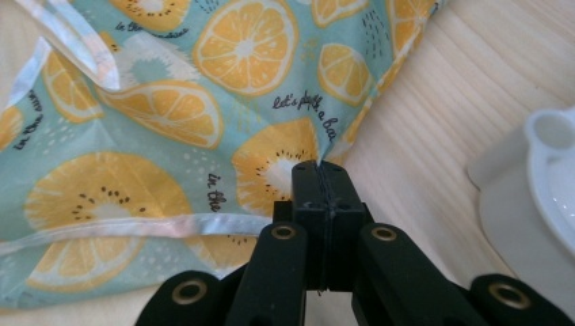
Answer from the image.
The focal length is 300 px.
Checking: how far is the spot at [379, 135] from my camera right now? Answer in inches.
5.3
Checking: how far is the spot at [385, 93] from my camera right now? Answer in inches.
5.4
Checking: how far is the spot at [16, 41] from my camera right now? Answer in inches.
6.0
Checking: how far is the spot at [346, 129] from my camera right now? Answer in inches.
4.5
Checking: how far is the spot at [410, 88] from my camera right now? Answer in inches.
5.6
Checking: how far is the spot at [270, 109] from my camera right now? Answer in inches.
4.9
